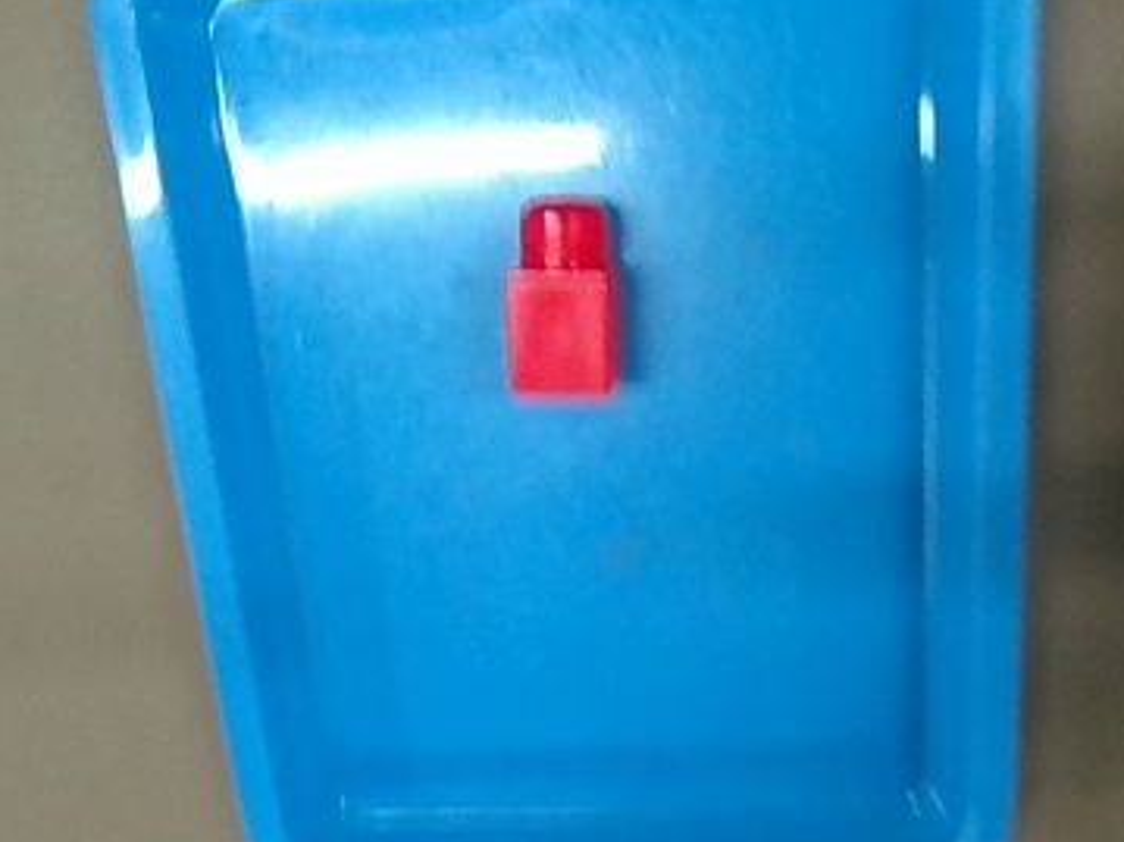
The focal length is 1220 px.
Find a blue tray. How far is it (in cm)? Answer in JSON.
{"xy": [655, 649], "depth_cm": 41.9}
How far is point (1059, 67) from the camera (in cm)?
35.2
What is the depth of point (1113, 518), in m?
0.39
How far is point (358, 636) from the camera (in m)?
0.42
